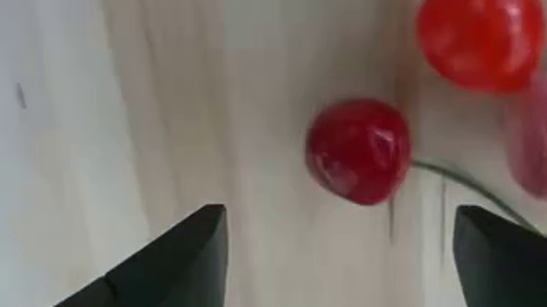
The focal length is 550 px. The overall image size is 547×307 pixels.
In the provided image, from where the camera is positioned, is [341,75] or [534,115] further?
[341,75]

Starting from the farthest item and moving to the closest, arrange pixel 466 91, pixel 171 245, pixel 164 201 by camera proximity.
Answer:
pixel 164 201 → pixel 466 91 → pixel 171 245

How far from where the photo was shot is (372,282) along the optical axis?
141 mm

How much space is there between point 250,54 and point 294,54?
0.40 inches

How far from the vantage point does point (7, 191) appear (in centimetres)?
15.0

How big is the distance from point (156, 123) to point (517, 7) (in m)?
0.09

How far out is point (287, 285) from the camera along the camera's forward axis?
0.478ft

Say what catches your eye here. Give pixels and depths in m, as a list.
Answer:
- bright red cherry (483, 27): 0.100 m
- dark red cherry (357, 149): 0.119 m

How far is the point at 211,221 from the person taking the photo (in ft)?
0.32

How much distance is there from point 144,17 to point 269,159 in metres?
0.04

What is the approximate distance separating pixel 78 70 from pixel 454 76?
3.46 inches

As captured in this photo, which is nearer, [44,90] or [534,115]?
[534,115]

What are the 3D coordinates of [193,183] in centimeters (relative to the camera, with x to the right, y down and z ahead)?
(-2.0, 0.7, 14.0)

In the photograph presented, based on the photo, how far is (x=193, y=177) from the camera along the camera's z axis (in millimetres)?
140

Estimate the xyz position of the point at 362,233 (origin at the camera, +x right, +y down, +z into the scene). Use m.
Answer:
(0.022, 0.020, 0.137)

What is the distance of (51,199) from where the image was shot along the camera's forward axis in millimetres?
148

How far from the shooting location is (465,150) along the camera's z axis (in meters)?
0.13

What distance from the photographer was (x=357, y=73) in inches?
4.92
